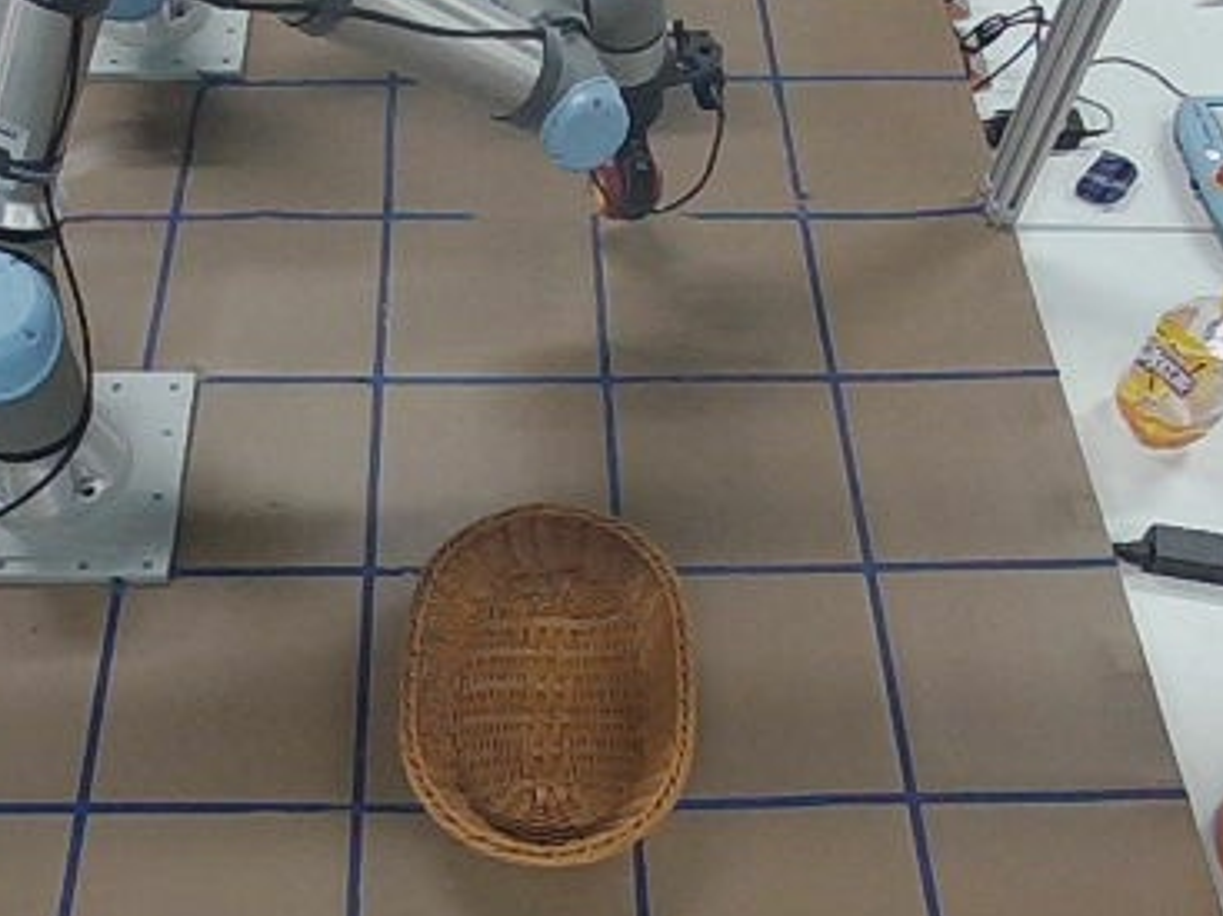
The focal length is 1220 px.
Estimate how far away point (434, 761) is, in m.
1.019
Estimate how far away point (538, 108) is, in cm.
100.0
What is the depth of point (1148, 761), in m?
1.074
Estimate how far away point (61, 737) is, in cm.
109.5
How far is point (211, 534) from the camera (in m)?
1.205
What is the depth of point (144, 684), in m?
1.122
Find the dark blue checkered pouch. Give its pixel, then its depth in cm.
(1108, 178), 152.0 cm
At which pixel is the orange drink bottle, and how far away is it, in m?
(1198, 358), 1.252 m
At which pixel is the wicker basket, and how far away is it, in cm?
(551, 691), 109.2 cm
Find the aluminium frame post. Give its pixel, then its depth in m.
(1061, 94), 1.262 m
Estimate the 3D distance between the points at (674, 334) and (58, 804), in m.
0.791
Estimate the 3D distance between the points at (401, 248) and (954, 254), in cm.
62.7
